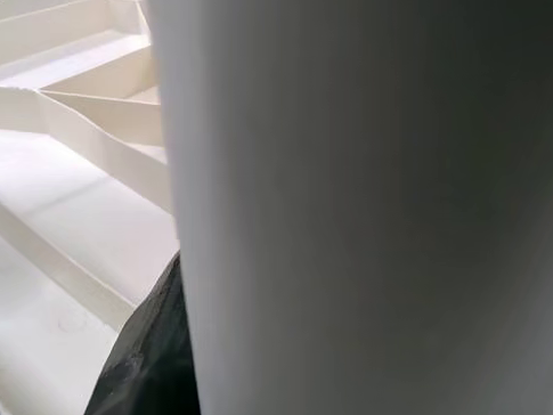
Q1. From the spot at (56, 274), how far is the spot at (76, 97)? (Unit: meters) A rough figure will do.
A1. 0.14 meters.

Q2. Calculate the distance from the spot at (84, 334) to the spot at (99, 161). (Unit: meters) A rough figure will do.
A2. 0.13 meters.

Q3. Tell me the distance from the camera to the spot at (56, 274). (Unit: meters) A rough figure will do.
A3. 0.24 meters.

